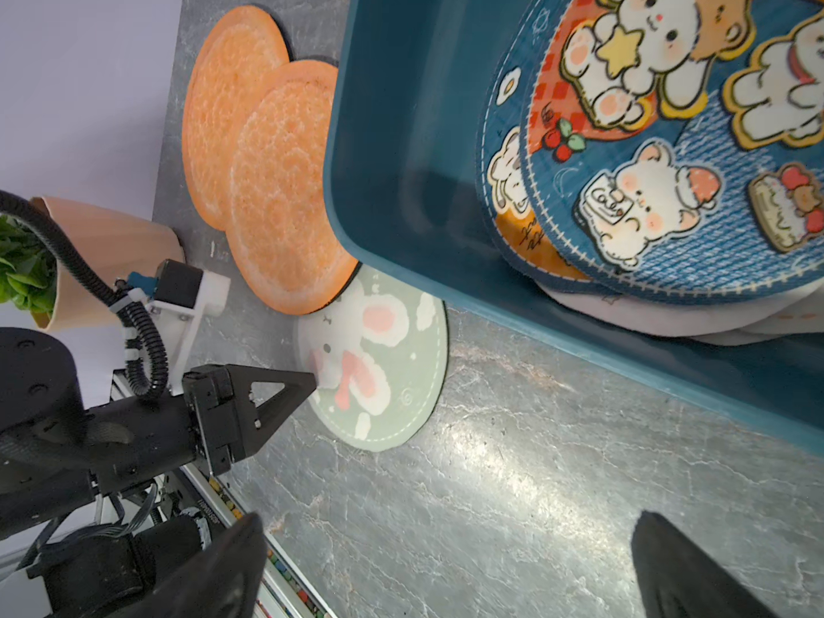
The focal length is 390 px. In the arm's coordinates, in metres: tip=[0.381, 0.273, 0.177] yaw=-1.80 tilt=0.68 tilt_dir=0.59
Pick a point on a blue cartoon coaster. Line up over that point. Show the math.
Blue cartoon coaster: pixel (744, 125)
Spot straight below the gripper: (582, 409)
Error right in the image ≈ 0.072 m
Error up in the image ≈ 0.130 m
Image right, in the arm's axes = (cos(yaw), sin(yaw)) = (cos(-1.80), sin(-1.80)) = (-0.227, -0.974)
Image up, in the arm's axes = (-sin(yaw), cos(yaw)) = (0.974, -0.227)
Move = error right · image right + error up · image up = 0.072 · (-0.227, -0.974) + 0.130 · (0.974, -0.227) = (0.110, -0.100) m
Goal = tip + move = (0.381, 0.273) + (0.110, -0.100) = (0.491, 0.173) m
Length of the move = √(0.110² + (-0.100)²) = 0.149 m
Lined up to begin with (within 0.02 m)? 0.149 ≥ 0.02, so no
